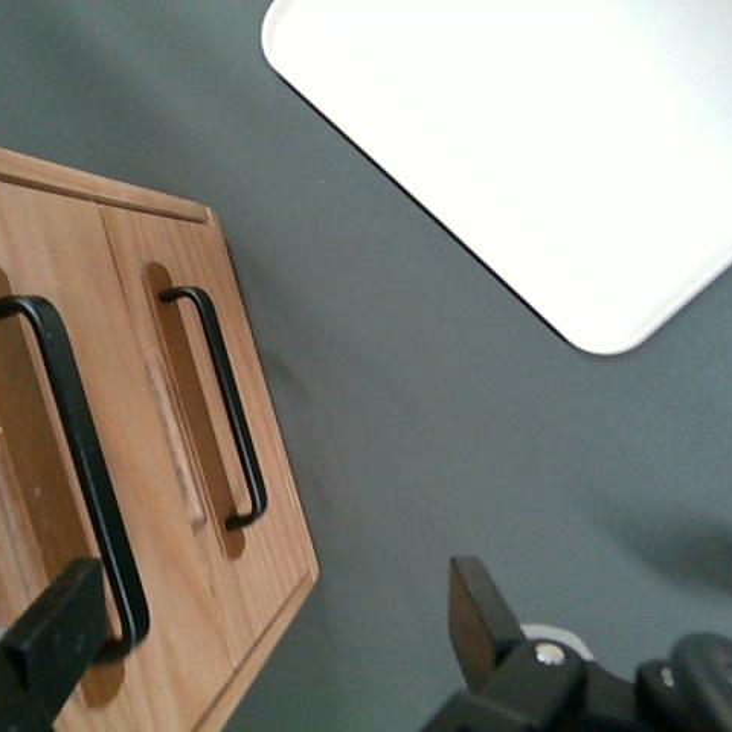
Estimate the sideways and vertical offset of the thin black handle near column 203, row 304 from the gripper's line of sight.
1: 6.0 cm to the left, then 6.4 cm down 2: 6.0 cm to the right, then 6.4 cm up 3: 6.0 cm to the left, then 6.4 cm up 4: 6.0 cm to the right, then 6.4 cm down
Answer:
3
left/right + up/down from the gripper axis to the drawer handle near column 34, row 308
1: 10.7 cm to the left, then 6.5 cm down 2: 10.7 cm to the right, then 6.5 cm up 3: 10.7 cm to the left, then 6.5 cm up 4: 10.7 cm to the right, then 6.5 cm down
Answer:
3
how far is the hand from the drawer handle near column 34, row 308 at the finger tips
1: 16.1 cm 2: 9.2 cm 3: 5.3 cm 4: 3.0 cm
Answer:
1
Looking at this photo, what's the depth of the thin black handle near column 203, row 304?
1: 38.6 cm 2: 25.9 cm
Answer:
1
